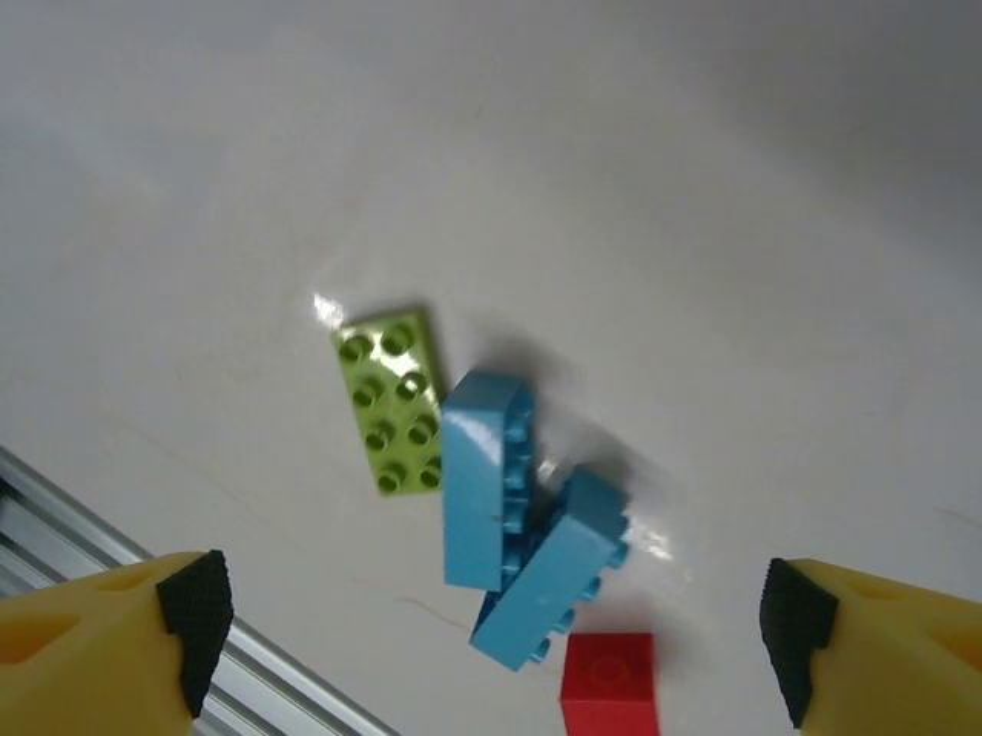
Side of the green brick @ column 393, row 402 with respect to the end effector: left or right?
left
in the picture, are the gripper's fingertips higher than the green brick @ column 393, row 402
no
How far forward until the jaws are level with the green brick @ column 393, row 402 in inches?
4.3 inches
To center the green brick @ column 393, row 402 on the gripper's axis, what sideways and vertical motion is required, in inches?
left: 1.4 inches, down: 1.2 inches
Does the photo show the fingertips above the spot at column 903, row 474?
no
